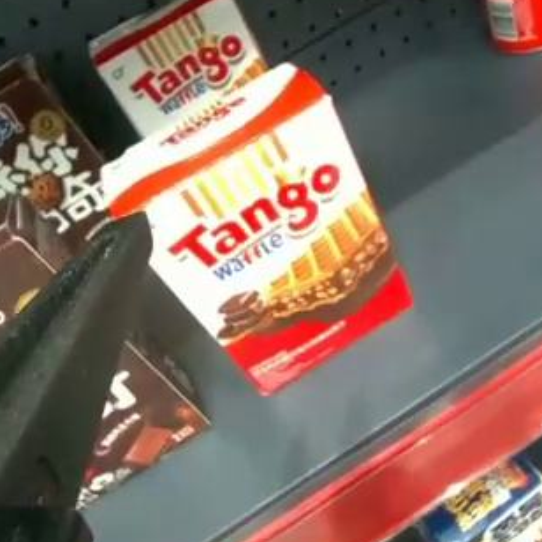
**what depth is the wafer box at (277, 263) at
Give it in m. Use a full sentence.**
Looking through the camera, the wafer box at (277, 263) is about 0.262 m away.

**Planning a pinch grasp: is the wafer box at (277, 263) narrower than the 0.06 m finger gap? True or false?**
False

